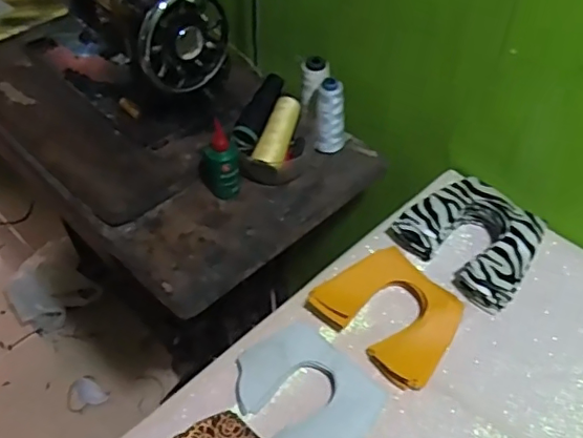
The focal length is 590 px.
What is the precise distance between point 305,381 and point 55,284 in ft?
3.648

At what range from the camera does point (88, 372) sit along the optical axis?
1.487 m

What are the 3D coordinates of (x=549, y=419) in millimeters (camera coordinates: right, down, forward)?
(273, 212, 602)

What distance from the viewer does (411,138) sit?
2.925 feet

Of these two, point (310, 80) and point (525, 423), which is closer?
point (525, 423)

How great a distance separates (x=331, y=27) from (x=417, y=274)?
1.439 ft

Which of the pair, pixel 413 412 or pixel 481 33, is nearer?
pixel 413 412

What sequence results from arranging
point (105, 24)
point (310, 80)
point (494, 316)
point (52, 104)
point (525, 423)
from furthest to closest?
point (105, 24) → point (52, 104) → point (310, 80) → point (494, 316) → point (525, 423)

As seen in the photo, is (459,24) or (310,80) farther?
(310,80)

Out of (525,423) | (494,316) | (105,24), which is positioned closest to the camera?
(525,423)

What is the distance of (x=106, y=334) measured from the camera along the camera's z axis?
1530mm

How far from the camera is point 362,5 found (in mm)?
856

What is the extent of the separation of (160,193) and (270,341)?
0.987 ft

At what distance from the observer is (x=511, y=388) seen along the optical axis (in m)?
0.627

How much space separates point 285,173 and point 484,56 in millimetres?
303

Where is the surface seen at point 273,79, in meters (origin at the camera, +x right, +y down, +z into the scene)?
(-0.026, -0.203, 0.868)

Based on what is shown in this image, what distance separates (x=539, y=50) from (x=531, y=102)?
6.8 cm

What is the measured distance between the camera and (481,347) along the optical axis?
2.156ft

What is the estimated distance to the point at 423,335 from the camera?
654mm

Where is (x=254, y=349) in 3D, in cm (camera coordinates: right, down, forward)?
(-4.1, 14.4, 64.6)

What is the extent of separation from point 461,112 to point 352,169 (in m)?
0.171

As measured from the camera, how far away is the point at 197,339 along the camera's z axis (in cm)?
111.4

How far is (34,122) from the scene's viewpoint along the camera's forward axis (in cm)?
93.0
